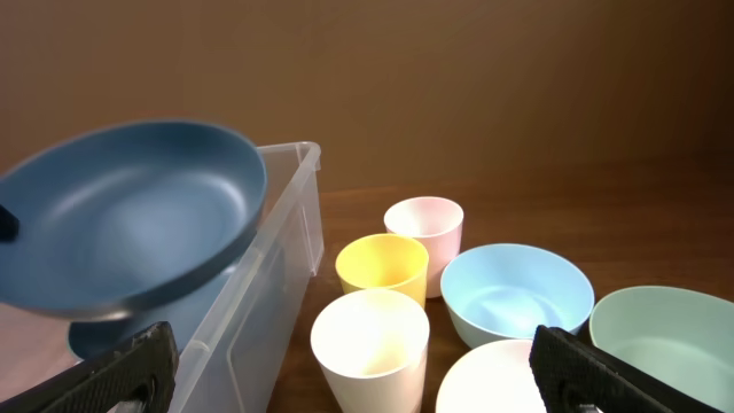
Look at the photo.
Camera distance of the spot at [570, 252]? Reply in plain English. I'd say 16.0 inches.
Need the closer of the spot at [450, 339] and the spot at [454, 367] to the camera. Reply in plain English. I'd say the spot at [454, 367].
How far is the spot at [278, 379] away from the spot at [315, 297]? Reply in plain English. ~4.0 inches
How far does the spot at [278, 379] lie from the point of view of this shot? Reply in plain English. Its depth is about 12.3 inches.
